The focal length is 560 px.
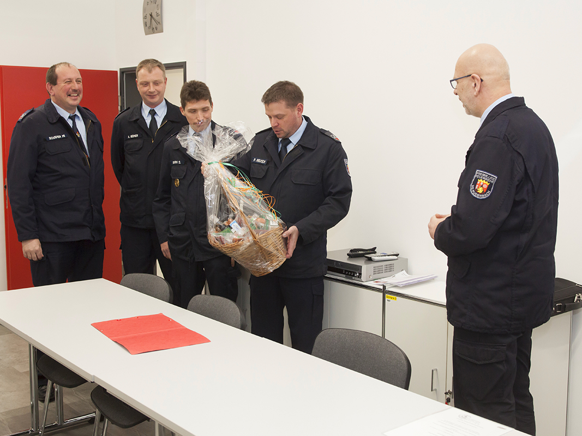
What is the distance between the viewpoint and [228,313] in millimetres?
2472

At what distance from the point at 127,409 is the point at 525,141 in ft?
5.89

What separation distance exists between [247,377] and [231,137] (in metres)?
1.52

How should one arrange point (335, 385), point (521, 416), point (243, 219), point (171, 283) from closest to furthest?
point (335, 385)
point (521, 416)
point (243, 219)
point (171, 283)

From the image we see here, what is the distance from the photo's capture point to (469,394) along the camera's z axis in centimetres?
202

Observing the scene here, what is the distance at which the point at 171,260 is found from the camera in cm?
351

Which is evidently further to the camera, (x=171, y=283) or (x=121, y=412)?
(x=171, y=283)

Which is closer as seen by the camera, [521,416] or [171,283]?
[521,416]

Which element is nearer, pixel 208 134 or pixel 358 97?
pixel 208 134

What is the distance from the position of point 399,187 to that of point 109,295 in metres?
1.83

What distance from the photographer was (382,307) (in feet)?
10.0

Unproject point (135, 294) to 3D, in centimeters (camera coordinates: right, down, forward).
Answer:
(-81, 40, 289)

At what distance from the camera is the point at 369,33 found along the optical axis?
11.8 feet

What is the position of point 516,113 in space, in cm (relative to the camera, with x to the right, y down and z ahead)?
(79, -37, 195)

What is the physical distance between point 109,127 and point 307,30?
2.79 meters

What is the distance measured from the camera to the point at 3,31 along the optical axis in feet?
17.3

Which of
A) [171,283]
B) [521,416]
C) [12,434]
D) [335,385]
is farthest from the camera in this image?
[171,283]

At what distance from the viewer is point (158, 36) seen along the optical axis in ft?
18.0

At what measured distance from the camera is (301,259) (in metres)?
2.97

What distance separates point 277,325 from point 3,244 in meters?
3.54

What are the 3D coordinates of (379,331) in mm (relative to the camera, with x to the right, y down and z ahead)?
(488, 628, 3076)

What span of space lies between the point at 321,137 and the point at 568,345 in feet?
5.25

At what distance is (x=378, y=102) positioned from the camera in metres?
3.57
